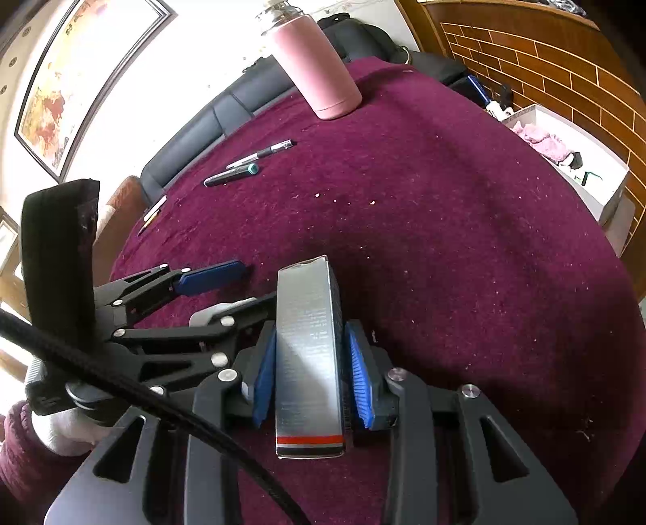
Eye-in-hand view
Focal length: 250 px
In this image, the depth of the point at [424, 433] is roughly 0.05 m.
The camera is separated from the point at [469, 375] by 0.08 m.
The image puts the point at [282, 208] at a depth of 0.22 m.
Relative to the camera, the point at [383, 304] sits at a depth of 0.12 m.
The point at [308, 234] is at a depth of 0.18 m.
